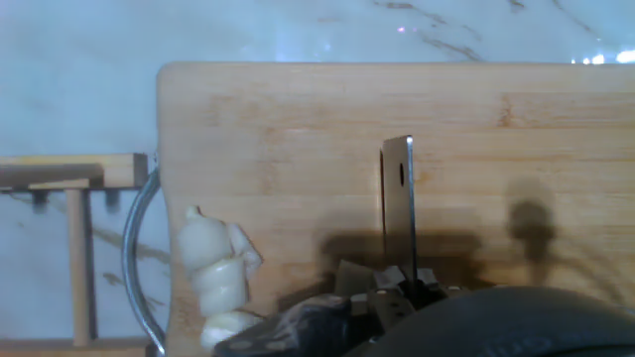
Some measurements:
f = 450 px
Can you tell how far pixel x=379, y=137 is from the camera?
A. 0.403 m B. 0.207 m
B. 0.207 m
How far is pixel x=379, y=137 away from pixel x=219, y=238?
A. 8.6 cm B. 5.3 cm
A. 8.6 cm
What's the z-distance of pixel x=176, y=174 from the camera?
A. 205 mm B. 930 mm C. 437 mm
A. 205 mm
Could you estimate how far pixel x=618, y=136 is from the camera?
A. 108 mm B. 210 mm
B. 210 mm
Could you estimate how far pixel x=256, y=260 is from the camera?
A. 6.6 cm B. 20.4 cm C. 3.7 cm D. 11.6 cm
B. 20.4 cm
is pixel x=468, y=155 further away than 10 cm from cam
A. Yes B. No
A. Yes
